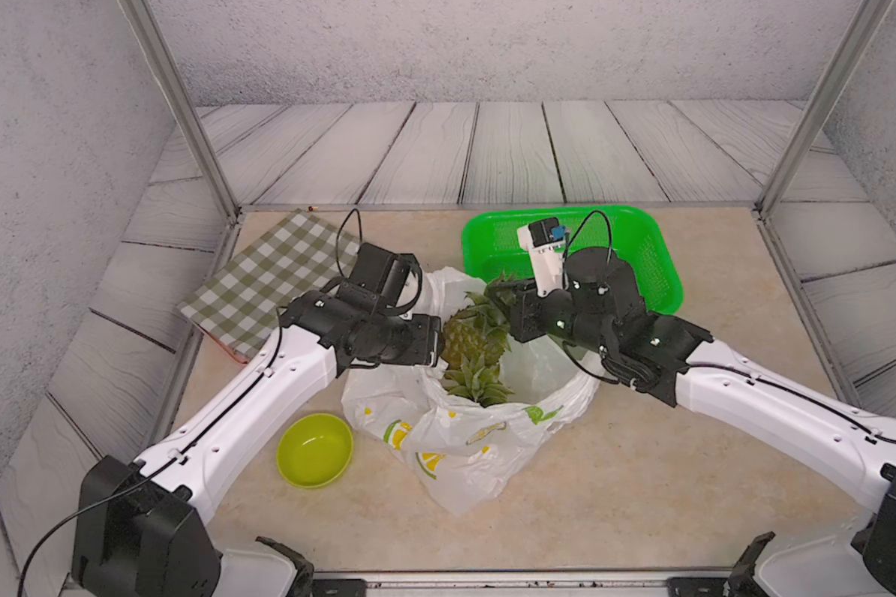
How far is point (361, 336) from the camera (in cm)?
58.1
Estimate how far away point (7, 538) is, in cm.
66.9
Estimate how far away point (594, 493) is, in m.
0.85
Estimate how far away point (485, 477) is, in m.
0.80
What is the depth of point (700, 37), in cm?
98.2
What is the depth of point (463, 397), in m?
0.73
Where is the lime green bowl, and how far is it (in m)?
(315, 451), 0.863 m
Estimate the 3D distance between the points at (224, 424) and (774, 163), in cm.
115.3
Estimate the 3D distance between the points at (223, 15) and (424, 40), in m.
0.34
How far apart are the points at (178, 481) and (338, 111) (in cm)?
80.5
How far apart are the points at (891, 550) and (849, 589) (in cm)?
13.8
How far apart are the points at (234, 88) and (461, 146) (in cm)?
44.3
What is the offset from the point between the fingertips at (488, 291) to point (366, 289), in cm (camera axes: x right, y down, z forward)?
-14.1, -1.3, -14.4
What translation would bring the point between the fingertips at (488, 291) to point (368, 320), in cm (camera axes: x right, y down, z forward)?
-13.2, 1.7, -17.6
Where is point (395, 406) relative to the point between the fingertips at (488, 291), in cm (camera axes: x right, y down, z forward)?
-13.4, 17.3, 5.6
